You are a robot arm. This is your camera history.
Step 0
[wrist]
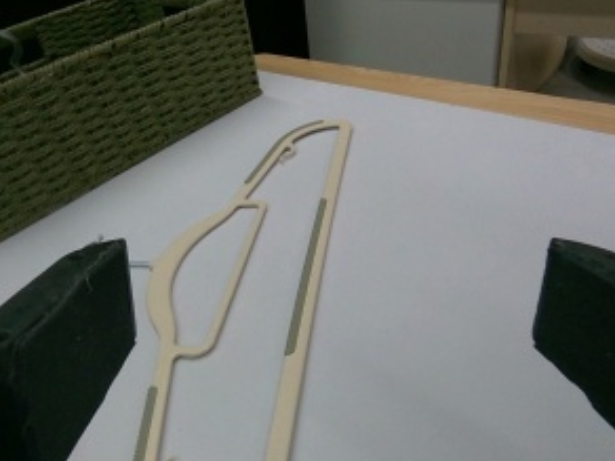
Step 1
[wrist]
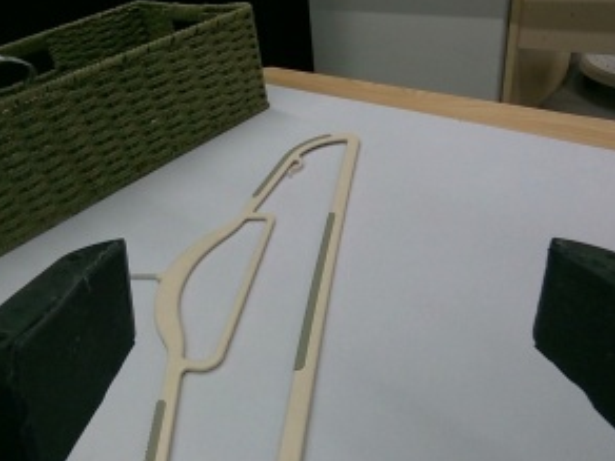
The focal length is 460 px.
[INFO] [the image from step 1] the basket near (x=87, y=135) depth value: 42 centimeters
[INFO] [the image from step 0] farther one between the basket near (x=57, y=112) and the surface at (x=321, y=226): The basket near (x=57, y=112)
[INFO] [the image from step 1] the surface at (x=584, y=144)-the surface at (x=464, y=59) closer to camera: The surface at (x=584, y=144)
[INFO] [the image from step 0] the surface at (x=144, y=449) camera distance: 23 centimeters
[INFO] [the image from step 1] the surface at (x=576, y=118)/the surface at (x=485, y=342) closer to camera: The surface at (x=485, y=342)
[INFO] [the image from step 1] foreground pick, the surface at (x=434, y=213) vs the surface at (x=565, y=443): The surface at (x=565, y=443)
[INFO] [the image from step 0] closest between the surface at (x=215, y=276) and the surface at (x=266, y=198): The surface at (x=215, y=276)
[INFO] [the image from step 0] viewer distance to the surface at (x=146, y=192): 42 centimeters
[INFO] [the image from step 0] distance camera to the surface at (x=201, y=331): 28 centimeters
